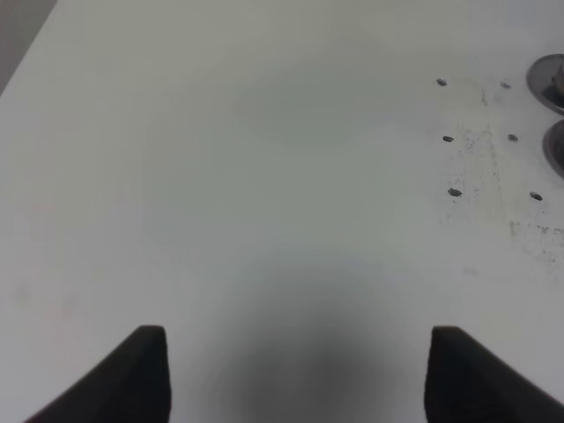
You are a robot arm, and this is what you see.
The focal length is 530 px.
Input: For this image, determine the depth of pixel (x=85, y=166). Report lengths in centimetres. A rough figure will do. Reply in plain English.
Output: The distance between the lens and pixel (x=85, y=166) is 45 centimetres.
Input: Estimate how far pixel (x=439, y=192) lies from pixel (x=324, y=244) in the physical scene. Report lengths in centimetres. A rough figure will do. Reply in plain English.
Output: A straight line from pixel (x=324, y=244) to pixel (x=439, y=192) would be 11 centimetres long.
Input: Pixel (x=430, y=365) and pixel (x=439, y=192): which one is nearer to the camera? Reply in plain English.
Output: Between pixel (x=430, y=365) and pixel (x=439, y=192), the one more in the foreground is pixel (x=430, y=365).
Input: What depth would a depth sensor at the camera report for pixel (x=29, y=407)? Report lengths in centimetres. A rough figure will do. Reply in plain English.
Output: Pixel (x=29, y=407) sits 33 centimetres from the camera.
Input: Depth to pixel (x=324, y=244), please. Report lengths in centimetres. A rough figure will do. Reply in plain English.
Output: Looking through the camera, pixel (x=324, y=244) is about 42 centimetres away.
Input: does pixel (x=174, y=85) exceed 20 centimetres in distance from the camera
Output: yes
Input: What's the distance from my viewpoint to pixel (x=378, y=52)? Report lengths in centimetres. A rough figure will do. Reply in plain English.
Output: Pixel (x=378, y=52) sits 56 centimetres from the camera.
Input: Pixel (x=85, y=166) to pixel (x=174, y=85), how far? Report lengths in centimetres. A rough figure will do. Reply in plain English.
Output: Pixel (x=174, y=85) lies at a distance from pixel (x=85, y=166) of about 12 centimetres.
